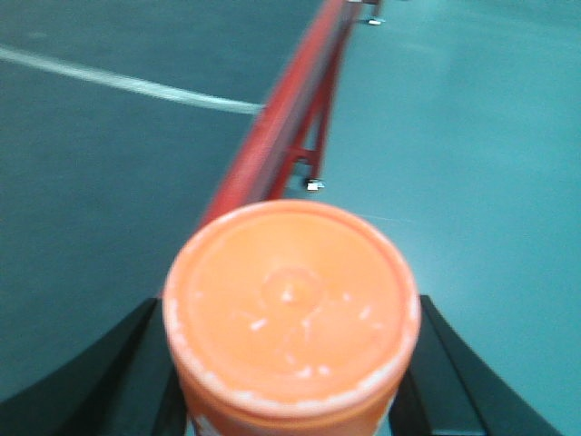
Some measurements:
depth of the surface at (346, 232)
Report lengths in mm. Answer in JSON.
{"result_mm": 99}
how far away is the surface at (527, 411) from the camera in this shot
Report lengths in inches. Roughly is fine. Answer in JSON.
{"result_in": 3}
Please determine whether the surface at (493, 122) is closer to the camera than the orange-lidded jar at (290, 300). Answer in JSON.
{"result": false}
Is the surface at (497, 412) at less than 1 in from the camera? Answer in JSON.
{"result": false}
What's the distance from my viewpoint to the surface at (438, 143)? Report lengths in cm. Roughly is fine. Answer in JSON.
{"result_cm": 212}
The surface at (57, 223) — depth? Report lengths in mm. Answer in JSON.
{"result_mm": 478}
